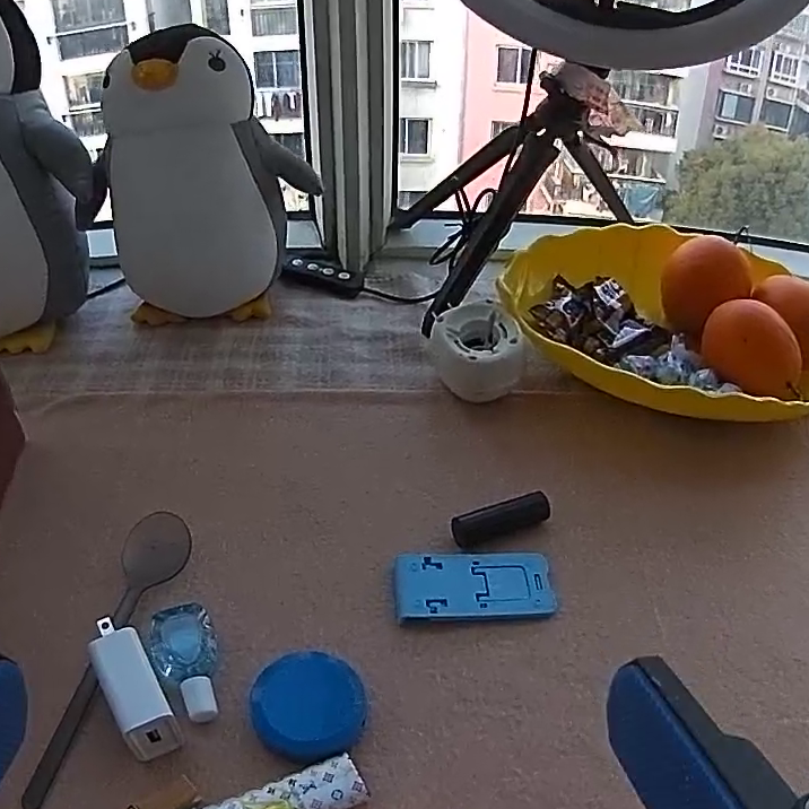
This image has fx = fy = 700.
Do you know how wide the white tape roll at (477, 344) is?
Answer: 5.7 centimeters
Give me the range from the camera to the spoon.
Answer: 34.8 centimeters
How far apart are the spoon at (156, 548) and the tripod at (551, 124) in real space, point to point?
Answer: 36.8 centimeters
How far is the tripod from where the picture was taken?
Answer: 41.3 centimeters
